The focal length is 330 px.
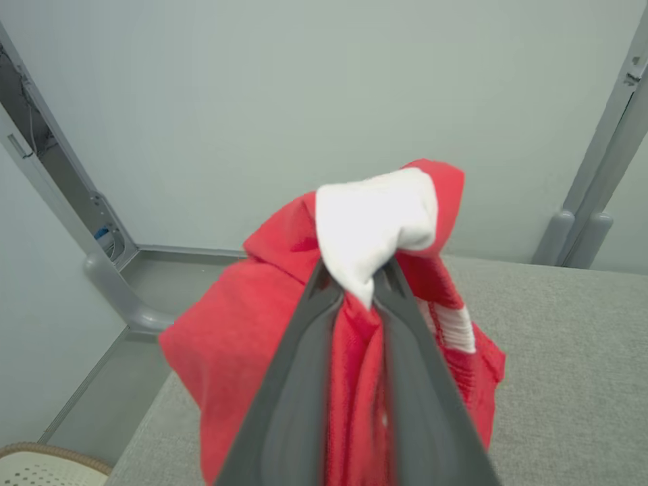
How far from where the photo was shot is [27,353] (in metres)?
0.482

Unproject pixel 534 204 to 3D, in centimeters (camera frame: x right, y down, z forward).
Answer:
(38.1, -6.9, 56.6)

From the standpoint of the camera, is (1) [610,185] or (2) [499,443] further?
(1) [610,185]

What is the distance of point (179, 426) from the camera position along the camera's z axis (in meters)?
0.251

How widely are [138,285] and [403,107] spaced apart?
730mm

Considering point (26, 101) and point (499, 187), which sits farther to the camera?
point (26, 101)

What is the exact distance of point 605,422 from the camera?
0.666ft

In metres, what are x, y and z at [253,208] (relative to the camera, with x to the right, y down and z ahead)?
(-0.149, -0.074, 0.714)

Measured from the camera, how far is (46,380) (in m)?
0.512

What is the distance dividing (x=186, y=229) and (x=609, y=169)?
85.4 centimetres

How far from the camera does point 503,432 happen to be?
20.9 centimetres

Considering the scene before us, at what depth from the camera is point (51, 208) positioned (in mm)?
497

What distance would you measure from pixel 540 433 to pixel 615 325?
130 mm

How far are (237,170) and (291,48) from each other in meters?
0.256

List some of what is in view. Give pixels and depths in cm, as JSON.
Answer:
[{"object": "woven basket", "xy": [29, 466], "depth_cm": 43.5}]

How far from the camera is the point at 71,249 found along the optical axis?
0.533m

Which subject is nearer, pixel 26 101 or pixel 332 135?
pixel 332 135

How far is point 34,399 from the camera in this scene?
49.9cm
